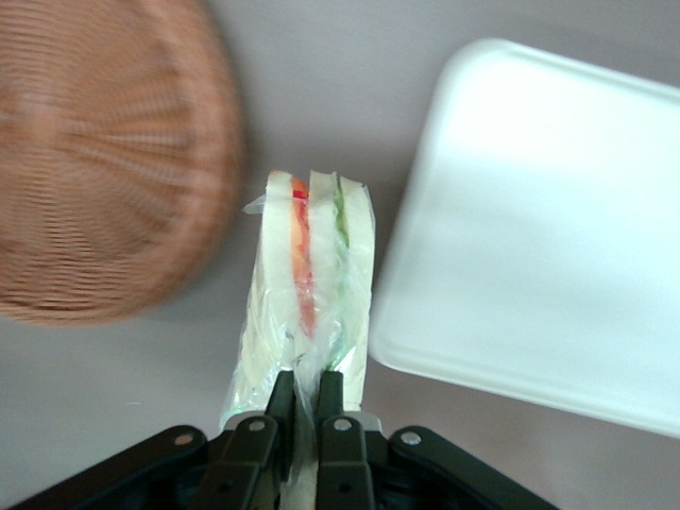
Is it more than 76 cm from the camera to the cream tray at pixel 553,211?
Nope
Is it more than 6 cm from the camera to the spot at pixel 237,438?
Yep
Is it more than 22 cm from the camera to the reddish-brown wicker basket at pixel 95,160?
Yep
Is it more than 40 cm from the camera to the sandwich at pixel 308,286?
Nope
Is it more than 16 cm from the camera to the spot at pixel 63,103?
Yep
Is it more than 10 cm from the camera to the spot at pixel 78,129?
Yep
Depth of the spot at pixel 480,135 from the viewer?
About 29 cm
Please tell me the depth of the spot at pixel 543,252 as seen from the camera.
About 32 cm
